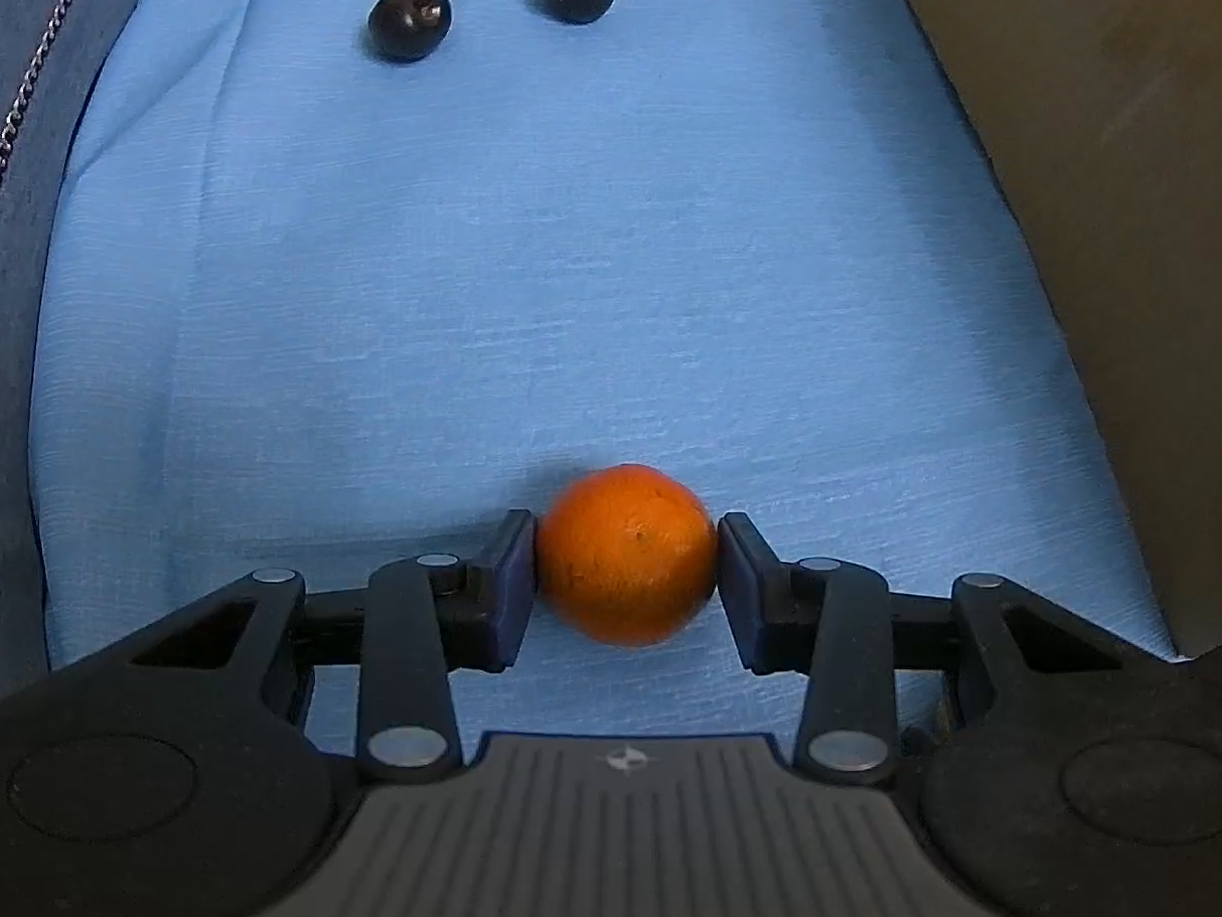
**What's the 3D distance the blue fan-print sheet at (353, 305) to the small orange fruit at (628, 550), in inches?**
4.2 in

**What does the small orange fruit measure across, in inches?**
1.3 in

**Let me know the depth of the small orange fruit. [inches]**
5.2 in

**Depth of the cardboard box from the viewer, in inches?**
5.9 in

